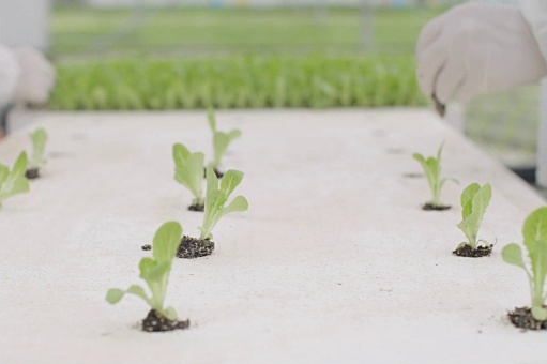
Question: Please compute the straight-line distance between the white glove near <33, 76> and the green leaf near <221, 199>. (Unit: cm)
Answer: 110.1 cm.

Question: Farther one, the dark soil near <162, 323> or the white glove near <33, 76>?
Answer: The white glove.

Question: Guess how far the green leaf near <221, 199> is from the lens. (Unit: cm)
Answer: 109.4 cm.

